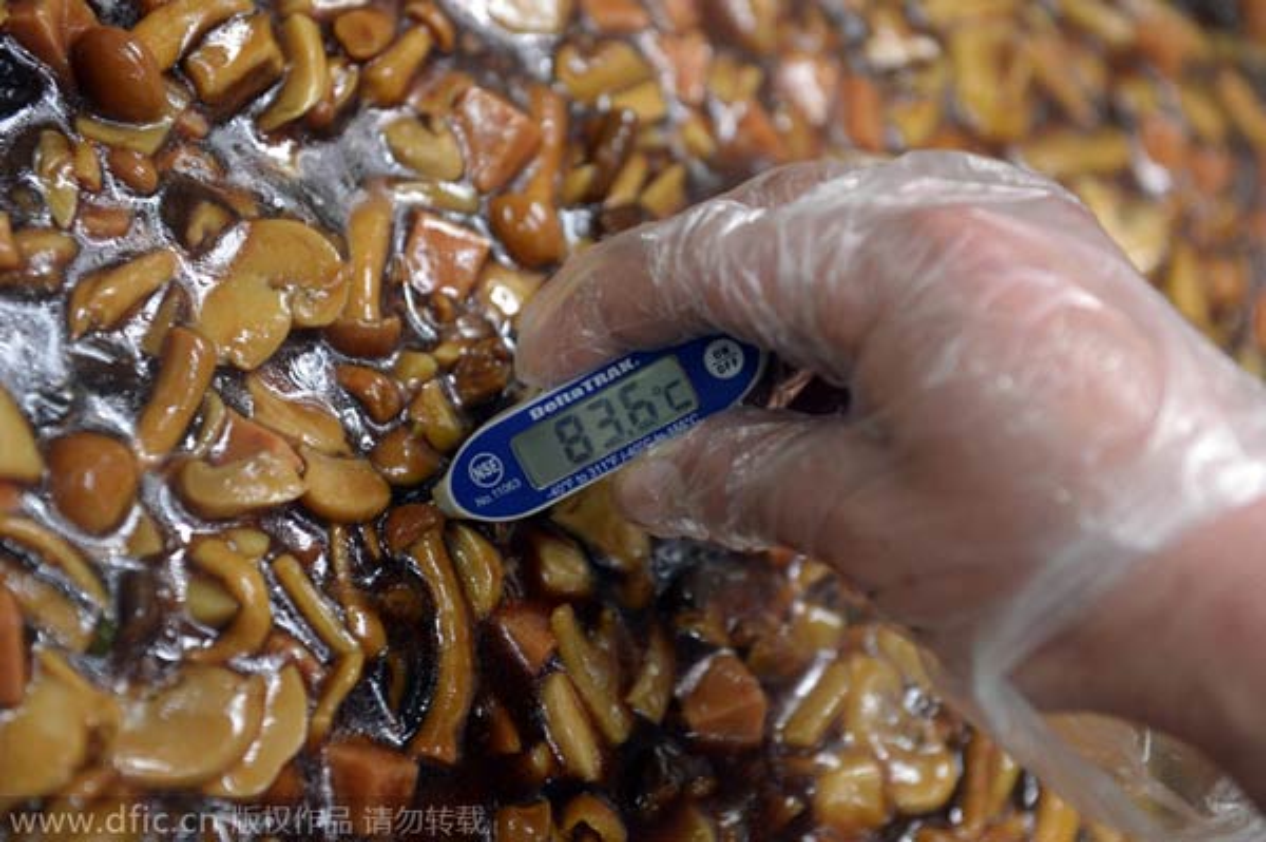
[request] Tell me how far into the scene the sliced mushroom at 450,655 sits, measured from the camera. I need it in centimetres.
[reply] The camera is 37.1 centimetres from the sliced mushroom at 450,655.
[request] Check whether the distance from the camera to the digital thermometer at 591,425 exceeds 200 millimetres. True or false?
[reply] true
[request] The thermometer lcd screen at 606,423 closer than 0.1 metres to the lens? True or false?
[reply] false
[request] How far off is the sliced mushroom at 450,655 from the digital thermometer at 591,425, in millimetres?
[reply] I'd say 49 millimetres.
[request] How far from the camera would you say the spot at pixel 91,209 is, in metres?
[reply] Maybe 0.365 metres.
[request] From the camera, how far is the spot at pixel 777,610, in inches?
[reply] Somewhere near 16.3 inches.
